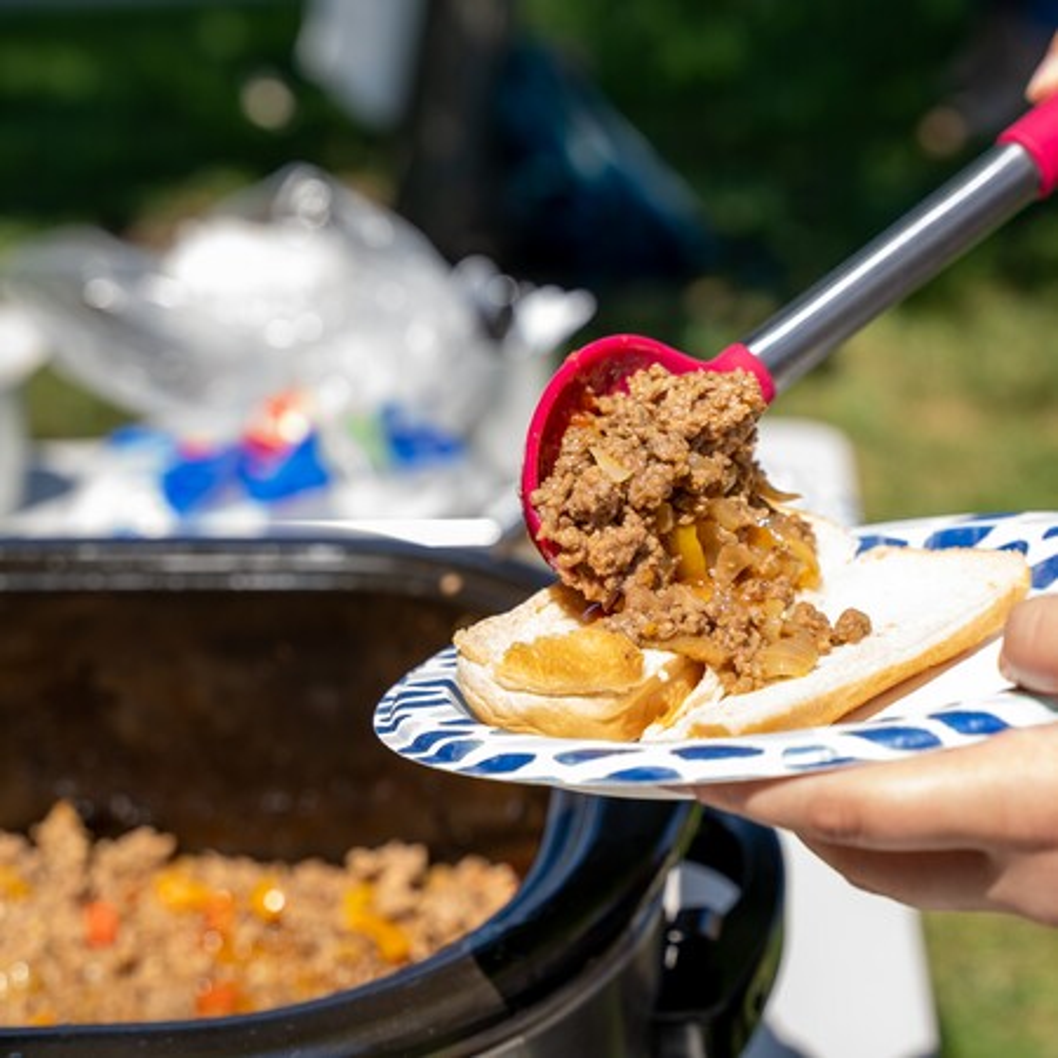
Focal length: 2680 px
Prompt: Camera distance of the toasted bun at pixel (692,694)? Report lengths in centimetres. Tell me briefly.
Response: I'd say 80.7 cm.

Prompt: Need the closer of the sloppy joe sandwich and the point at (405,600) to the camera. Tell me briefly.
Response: The sloppy joe sandwich is closer to the camera.

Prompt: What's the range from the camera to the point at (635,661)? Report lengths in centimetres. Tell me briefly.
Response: Looks like 78.9 cm.

